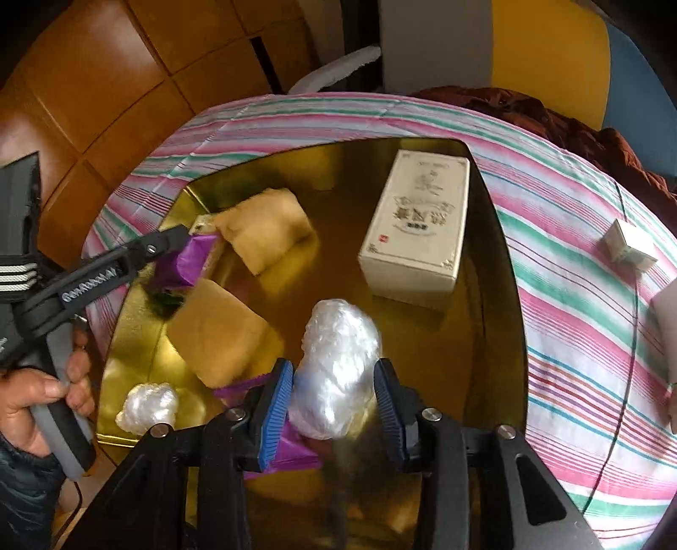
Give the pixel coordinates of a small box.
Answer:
[628,246]

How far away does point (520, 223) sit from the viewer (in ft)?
0.566

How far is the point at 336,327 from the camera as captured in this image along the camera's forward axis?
126 mm

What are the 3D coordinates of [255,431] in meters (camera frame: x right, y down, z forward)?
(-0.024, 0.042, 0.070)

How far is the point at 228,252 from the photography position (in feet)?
0.768

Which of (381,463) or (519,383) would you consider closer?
(519,383)

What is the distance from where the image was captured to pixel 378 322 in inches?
6.73

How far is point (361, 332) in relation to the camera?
12.8 centimetres

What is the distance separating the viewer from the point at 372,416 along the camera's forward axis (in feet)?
0.478

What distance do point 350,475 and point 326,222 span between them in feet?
0.641

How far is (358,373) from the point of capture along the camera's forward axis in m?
0.119

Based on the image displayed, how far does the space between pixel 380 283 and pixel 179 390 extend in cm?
18.6

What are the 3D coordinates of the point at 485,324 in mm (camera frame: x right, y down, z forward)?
(98, 19, 145)

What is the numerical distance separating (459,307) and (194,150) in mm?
521

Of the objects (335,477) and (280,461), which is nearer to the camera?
(280,461)

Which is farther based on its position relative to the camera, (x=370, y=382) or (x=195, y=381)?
(x=195, y=381)

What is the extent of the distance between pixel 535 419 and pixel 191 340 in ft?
0.759

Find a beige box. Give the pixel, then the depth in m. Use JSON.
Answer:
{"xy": [419, 229], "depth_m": 0.131}

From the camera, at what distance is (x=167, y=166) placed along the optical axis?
41.5cm
